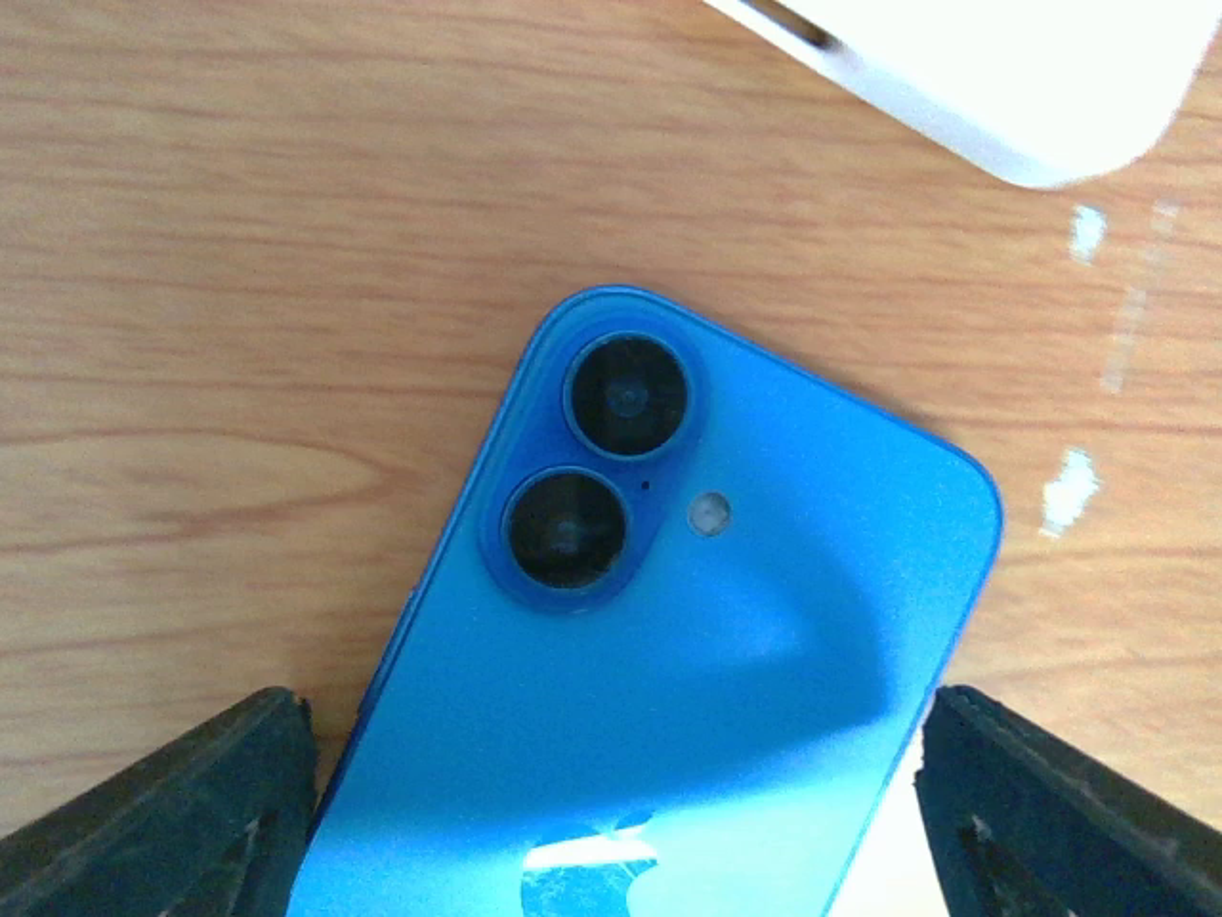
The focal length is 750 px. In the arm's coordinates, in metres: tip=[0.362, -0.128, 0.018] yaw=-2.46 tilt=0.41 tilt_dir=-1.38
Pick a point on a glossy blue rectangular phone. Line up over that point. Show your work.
Glossy blue rectangular phone: pixel (688, 669)
Spot straight below the gripper: (610, 724)
Offset right in the image ≈ 0.010 m
Offset up in the image ≈ 0.006 m
Image right, in the arm's axes = (cos(yaw), sin(yaw)) = (cos(-2.46), sin(-2.46)) = (-0.777, -0.630)
Image up, in the arm's axes = (-sin(yaw), cos(yaw)) = (0.630, -0.777)
Move = offset right * image right + offset up * image up = 0.010 * (-0.777, -0.630) + 0.006 * (0.630, -0.777) = (-0.004, -0.011) m
Goal = tip + move = (0.362, -0.128) + (-0.004, -0.011) = (0.358, -0.139) m
Length of the move = sqrt((-0.004)^2 + (-0.011)^2) = 0.012 m
Lined up before moving (within 0.02 m)? 0.012 < 0.02, so yes
